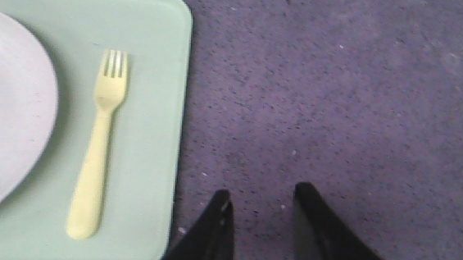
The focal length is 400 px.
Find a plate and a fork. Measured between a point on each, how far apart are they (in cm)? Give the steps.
Plate: at (28, 79), depth ≈ 34.4 cm
Fork: at (111, 79), depth ≈ 36.2 cm
Difference across the image ≈ 6.4 cm
Depth difference = 36.2 − 34.4 = 1.8 cm
Straight-line distance = √(difference across the image² + depth difference²) = √(6.4² + 1.8²) = 6.6 cm
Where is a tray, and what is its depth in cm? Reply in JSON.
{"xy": [80, 17], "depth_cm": 38.0}
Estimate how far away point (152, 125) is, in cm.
35.4
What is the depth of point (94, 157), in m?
0.330
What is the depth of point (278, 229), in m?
0.344
